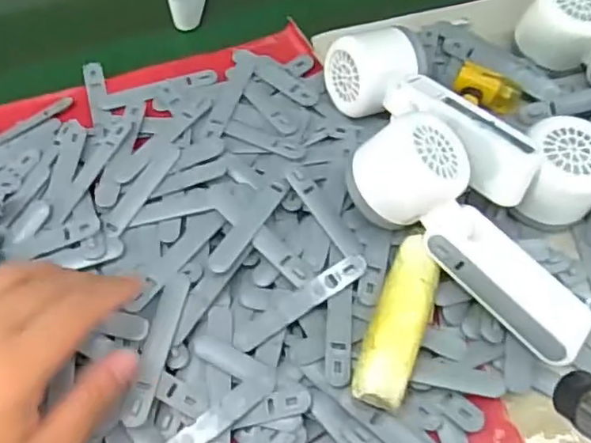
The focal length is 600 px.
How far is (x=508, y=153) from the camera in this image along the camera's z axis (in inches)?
14.22

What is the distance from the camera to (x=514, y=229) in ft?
1.338

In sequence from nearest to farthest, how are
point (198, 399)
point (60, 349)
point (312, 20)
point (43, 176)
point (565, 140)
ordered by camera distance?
point (60, 349) < point (198, 399) < point (565, 140) < point (43, 176) < point (312, 20)

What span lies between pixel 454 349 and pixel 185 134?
234mm

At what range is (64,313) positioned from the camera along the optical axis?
291 mm

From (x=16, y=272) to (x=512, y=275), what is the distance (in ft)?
0.926

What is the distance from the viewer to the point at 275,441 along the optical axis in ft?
1.127

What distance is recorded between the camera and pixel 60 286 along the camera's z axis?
31.0cm

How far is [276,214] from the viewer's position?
41.1 cm

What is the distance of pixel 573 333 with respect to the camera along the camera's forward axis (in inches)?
13.71

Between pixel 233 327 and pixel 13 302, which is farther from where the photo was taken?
pixel 233 327

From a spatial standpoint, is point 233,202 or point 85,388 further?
point 233,202

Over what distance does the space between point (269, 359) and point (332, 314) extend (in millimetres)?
47

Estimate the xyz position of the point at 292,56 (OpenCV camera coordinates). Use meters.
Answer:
(-0.003, -0.134, 0.485)

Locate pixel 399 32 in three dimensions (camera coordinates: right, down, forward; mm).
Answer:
(73, -133, 426)

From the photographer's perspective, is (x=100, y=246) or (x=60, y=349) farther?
(x=100, y=246)

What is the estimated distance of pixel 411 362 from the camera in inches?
13.36

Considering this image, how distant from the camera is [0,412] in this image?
26.1 centimetres

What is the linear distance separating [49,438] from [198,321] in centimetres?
11.3

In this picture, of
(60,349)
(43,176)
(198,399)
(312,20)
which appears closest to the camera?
(60,349)

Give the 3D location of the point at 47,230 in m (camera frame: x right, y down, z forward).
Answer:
(-0.169, 0.006, 0.397)

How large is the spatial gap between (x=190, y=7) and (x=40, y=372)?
0.359 meters
